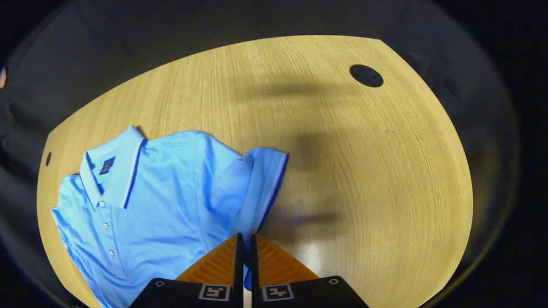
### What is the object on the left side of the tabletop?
A blue polo shirt

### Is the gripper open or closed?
Closed, or very nearly so

### How far away does the light blue polo shirt located at (148, 204) sit from the point where this was shot?
157 millimeters, roughly.

### distance the light blue polo shirt located at (148, 204) and the pale wooden table located at (361, 177)
roughly 228 millimeters

### How far from the camera would you say the pale wooden table located at (361, 177) is?
The pale wooden table located at (361, 177) sits about 165 millimeters away.

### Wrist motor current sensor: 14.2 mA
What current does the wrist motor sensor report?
14.2 mA

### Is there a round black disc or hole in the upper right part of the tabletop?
Yes, there is a round black spot there.

### Depth comparison between the surface at (243, 31) and the surface at (384, 122): which is farther?
The surface at (243, 31) sits farther back.

